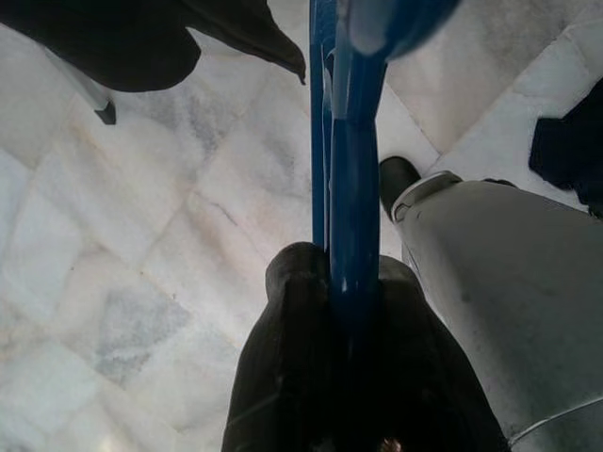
| estimated depth of the spot at (432, 76) (centimeters) | 56.0 |
| camera-to-spot at (193, 110) distance (centimeters) | 63.4 |
| the spot at (180, 271) ↔ the spot at (193, 110) distance (centimeters) | 29.2 |
